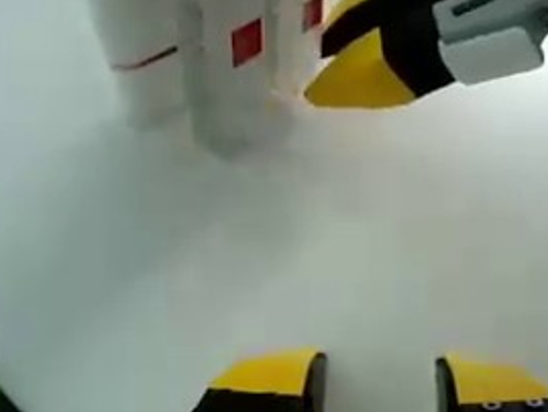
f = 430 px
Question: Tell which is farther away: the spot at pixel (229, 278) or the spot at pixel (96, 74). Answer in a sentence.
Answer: In terms of distance to the camera, between the spot at pixel (229, 278) and the spot at pixel (96, 74) the larger belongs to the spot at pixel (96, 74).

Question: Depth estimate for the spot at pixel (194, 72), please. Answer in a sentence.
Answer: From where the picture was taken, the spot at pixel (194, 72) is about 6.1 in away.

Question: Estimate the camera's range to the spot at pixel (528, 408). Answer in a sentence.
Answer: Relative to the camera, the spot at pixel (528, 408) sits at a depth of 2.8 in.

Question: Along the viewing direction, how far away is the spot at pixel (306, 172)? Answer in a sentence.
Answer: In camera coordinates, the spot at pixel (306, 172) has a depth of 7.0 in.

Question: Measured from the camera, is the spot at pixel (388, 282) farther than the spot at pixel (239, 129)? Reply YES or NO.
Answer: NO.

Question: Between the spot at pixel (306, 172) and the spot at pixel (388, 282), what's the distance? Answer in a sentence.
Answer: The estimated distance from the spot at pixel (388, 282) to the spot at pixel (306, 172) is 2.3 in.

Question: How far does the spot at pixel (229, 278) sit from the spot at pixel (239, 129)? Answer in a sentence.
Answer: Taking depth into account, the spot at pixel (239, 129) and the spot at pixel (229, 278) are 2.5 in apart.

